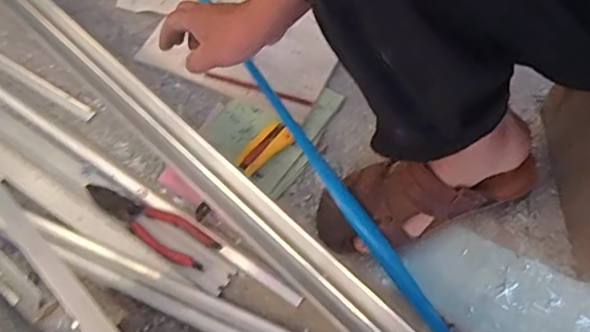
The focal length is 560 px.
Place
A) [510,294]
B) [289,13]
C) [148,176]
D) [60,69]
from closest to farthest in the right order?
[289,13] → [510,294] → [148,176] → [60,69]

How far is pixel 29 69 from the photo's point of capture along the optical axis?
767 mm

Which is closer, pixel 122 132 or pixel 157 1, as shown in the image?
pixel 122 132

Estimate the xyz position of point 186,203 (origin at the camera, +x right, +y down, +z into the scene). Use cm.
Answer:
(-13.1, 4.6, 67.7)

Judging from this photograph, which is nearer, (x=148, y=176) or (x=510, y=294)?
(x=510, y=294)

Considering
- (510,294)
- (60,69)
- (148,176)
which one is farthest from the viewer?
(60,69)

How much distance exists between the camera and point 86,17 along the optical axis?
83.5cm

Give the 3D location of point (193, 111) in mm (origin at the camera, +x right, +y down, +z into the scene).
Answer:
(-134, -72, 737)

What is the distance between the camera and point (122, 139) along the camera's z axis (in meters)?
0.719

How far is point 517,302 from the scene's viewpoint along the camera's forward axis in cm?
61.9

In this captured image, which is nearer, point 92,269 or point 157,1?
point 92,269

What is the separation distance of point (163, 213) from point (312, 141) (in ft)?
0.670

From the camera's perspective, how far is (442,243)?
65.1 centimetres

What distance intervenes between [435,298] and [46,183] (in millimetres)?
483

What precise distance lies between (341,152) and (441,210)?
154 millimetres

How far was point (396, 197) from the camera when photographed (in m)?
0.623

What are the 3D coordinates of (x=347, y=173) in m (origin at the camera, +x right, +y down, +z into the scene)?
(0.065, 0.009, 0.690)

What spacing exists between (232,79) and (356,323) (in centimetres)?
34.0

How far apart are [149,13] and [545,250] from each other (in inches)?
24.22

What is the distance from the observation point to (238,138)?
710mm

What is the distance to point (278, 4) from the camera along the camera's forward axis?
548mm

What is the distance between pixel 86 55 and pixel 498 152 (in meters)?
0.505

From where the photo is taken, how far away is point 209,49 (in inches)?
22.77
